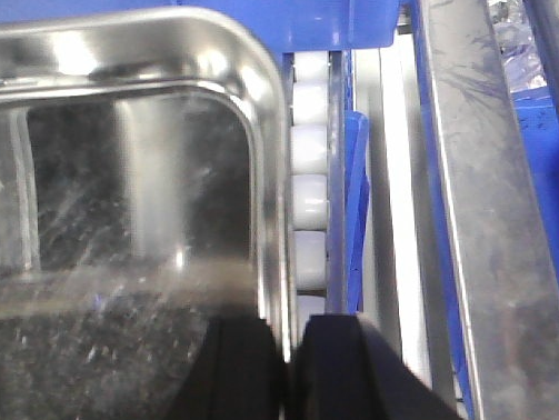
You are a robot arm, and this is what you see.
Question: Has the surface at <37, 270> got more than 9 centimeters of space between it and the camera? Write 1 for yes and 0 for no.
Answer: 1

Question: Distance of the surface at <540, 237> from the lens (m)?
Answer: 0.235 meters

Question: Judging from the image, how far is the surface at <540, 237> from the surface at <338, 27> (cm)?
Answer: 17.4 centimeters

